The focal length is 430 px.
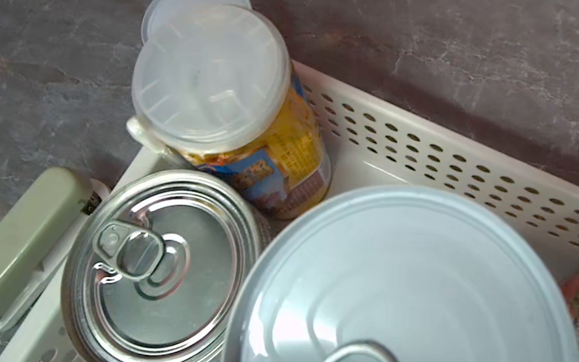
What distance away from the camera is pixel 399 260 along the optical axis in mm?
84

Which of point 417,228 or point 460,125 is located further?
point 460,125

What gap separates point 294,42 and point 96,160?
0.17m

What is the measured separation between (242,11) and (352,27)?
18.0 cm

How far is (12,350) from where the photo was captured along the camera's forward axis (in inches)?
9.68

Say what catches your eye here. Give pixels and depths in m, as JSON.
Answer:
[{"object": "white-topped can", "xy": [402, 307], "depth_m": 0.085}, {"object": "basket", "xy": [454, 169], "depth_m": 0.248}]

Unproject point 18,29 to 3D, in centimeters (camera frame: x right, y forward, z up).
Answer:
(-22.2, 42.8, 12.3)

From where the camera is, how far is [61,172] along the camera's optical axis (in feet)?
1.06

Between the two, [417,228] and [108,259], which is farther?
[108,259]

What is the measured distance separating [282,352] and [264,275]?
0.01 metres

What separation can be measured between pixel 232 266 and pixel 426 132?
12.0 centimetres

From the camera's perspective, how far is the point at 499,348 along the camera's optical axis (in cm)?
7.9

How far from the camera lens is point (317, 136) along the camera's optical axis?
0.25m

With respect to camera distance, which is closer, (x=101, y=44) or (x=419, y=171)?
(x=419, y=171)

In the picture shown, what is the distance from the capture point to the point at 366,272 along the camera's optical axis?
0.283ft

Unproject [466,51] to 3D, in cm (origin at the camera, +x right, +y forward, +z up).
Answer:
(14.5, 32.4, 10.0)

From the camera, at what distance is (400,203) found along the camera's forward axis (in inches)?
3.30

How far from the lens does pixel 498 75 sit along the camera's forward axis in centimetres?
31.2
